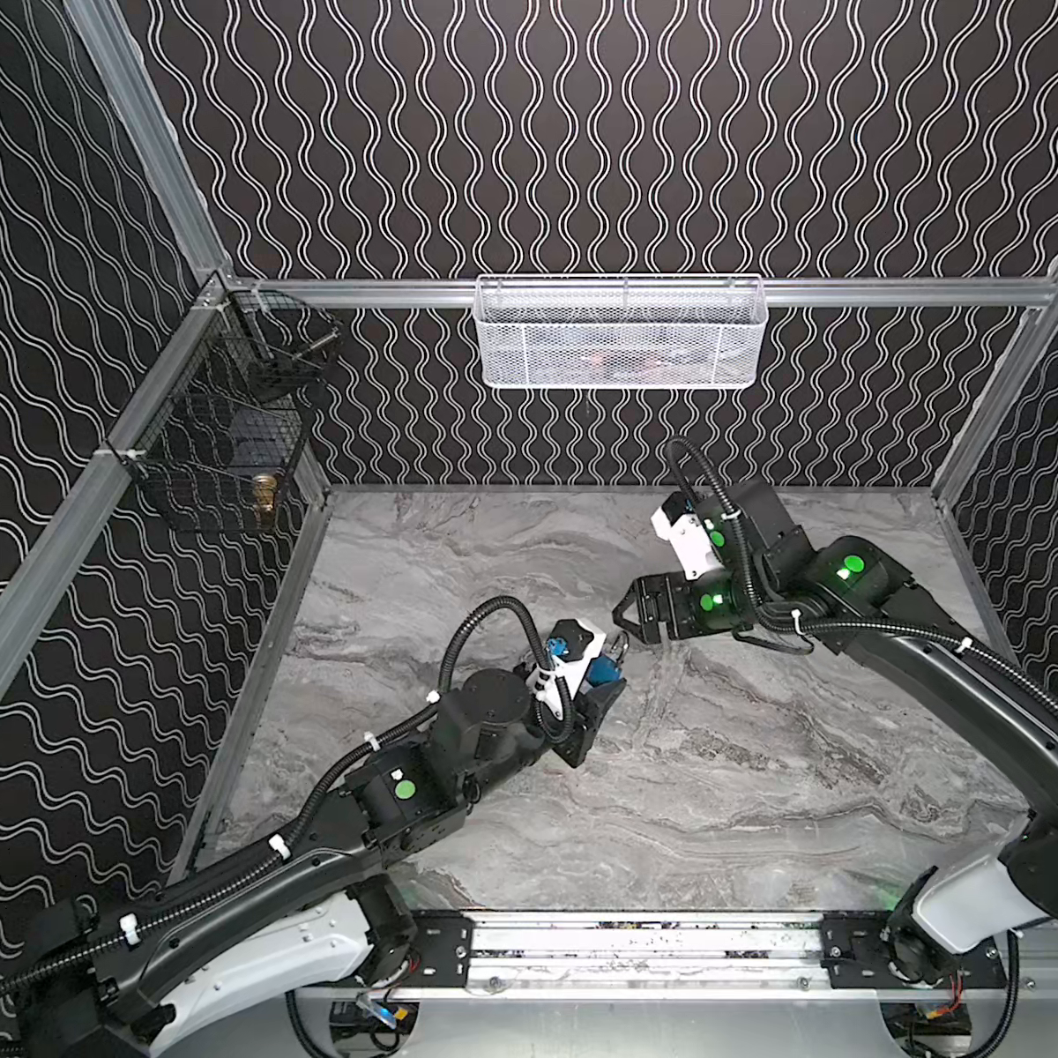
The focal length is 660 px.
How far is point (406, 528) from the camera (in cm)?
116.6
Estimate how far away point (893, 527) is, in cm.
116.8
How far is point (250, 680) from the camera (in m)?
1.033
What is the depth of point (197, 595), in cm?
89.9
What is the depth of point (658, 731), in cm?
93.2
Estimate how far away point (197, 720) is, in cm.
90.7
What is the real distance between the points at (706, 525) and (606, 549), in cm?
59.1
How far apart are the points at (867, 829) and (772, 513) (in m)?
0.535
